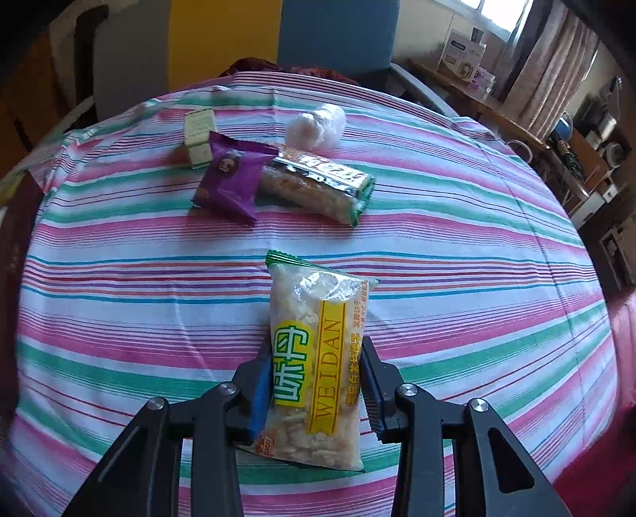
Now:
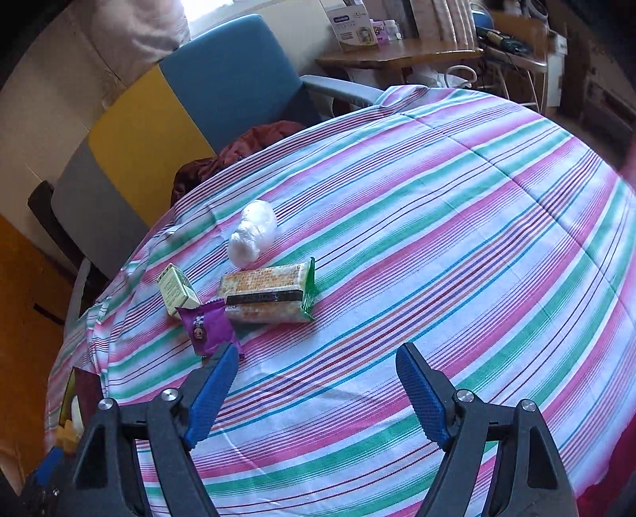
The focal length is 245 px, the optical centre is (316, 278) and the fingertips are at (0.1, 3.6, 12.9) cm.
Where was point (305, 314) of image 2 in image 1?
[352, 214]
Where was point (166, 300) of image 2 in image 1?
[188, 133]
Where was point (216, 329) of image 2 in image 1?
[247, 175]
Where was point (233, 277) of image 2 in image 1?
[282, 147]
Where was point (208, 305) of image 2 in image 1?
[256, 145]
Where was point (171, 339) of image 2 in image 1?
[161, 177]
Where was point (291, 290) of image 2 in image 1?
[350, 185]
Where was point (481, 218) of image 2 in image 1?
[509, 243]
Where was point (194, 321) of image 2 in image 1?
[229, 152]
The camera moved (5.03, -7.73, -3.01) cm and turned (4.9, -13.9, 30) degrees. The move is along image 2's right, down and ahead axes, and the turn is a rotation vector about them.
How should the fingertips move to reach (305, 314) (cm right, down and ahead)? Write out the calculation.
Same point in image 1: (352, 214)
Lens distortion: small
Corrected for the turn = (352, 214) rotated by (-4.9, 13.9, -30) degrees = (378, 207)
Shift in y = 207 - 314 = -107 px
Pixels from centre = 207 - 278 = -71 px
Depth = (focal length * move down - pixels from centre * move ahead) / shift = (245 * (-7.73) - (-71) * (-3.01)) / (-107) = (-1893.85 - 213.71) / (-107) = -2107.56 / (-107) = 19.7 cm
Right of the camera = (x - centre x) * depth / focal length = (305 - 316) * 19.7 / 245 = -0.9 cm
Down from the camera = (y - centre y) * depth / focal length = (314 - 278) * 19.7 / 245 = 2.9 cm
From the fingertips = (right, down, depth) - fingertips = (-0.9, 2.9, 19.7) - (0.1, 3.6, 12.9) = (-1.0, -0.7, 6.8) cm
Between the fingers? no
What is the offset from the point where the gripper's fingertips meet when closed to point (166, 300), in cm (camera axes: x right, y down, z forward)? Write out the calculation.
Same point in image 1: (188, 133)
Lens distortion: too large to triangulate
Depth by eye ~ 23.6 cm
Right of the camera ~ -16.7 cm
Down from the camera ~ 2.5 cm
From the fingertips = (right, down, depth) - fingertips = (-16.7, 2.5, 23.6) - (0.1, 3.6, 12.9) = (-16.8, -1.1, 10.7) cm
Between the fingers? no
